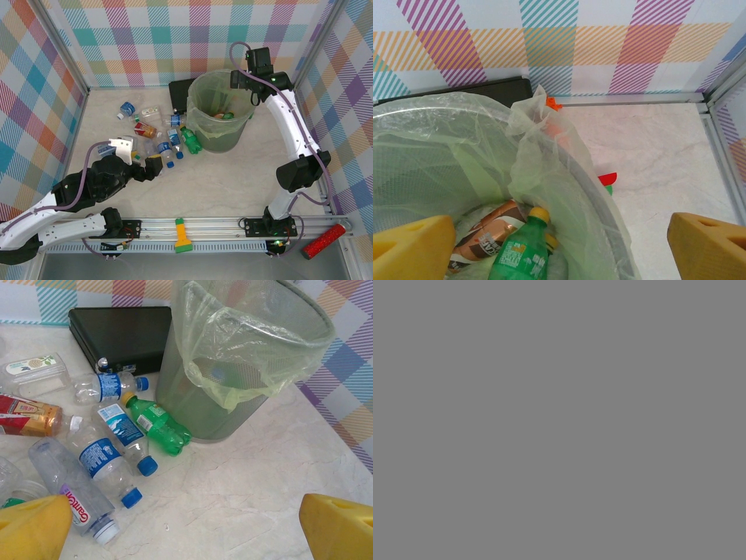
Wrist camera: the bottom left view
Q1. Looking at this photo, what's the depth of the red-labelled bottle @ (26, 416), in millimeters? Reply in plain English.
A1. The depth of the red-labelled bottle @ (26, 416) is 353 millimeters.

Q2. If you want to line up with the red-labelled bottle @ (26, 416), is it a left or a right move? Reply in plain English.
A2. To bring the tool in line with the red-labelled bottle @ (26, 416), nudge it left.

